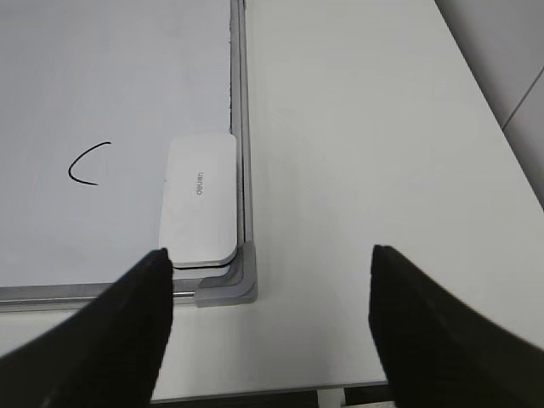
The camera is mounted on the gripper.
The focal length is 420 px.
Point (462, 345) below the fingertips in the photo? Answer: Yes.
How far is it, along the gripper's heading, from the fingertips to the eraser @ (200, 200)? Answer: The eraser @ (200, 200) lies ahead of the gripper tips, along the gripper axis, by 20.8 cm.
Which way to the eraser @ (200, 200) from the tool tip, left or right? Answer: In this image, the eraser @ (200, 200) sits on the gripper's left.
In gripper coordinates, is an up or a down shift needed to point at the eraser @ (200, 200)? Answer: In the gripper's frame, pointing straight at the eraser @ (200, 200) requires the gripper to move down.
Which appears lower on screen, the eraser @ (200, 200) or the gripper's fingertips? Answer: The gripper's fingertips are lower in the image.
